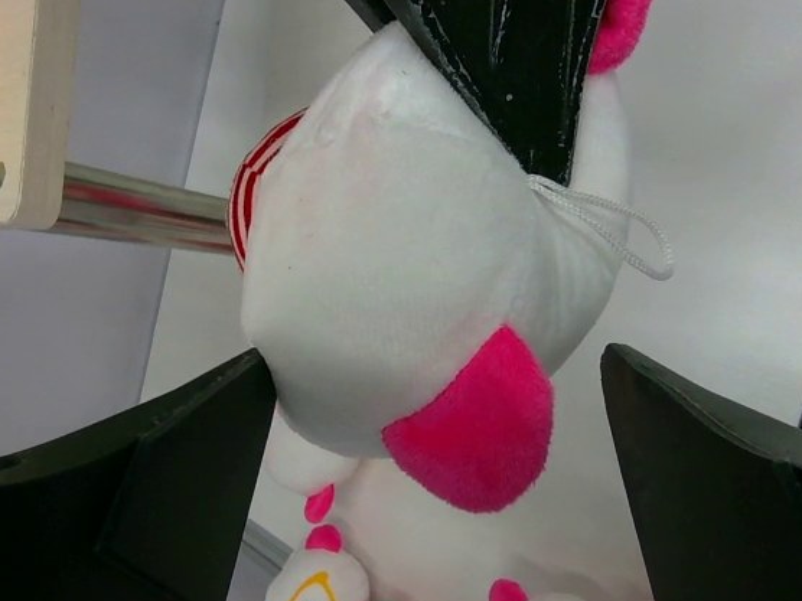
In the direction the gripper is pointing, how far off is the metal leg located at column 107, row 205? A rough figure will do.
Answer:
11 centimeters.
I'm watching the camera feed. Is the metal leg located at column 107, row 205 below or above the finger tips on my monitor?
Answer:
In the picture, the metal leg located at column 107, row 205 is above the finger tips.
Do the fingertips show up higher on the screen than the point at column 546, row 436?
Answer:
Yes.
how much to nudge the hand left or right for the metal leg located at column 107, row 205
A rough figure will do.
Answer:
Approximately 15 centimeters to the left.
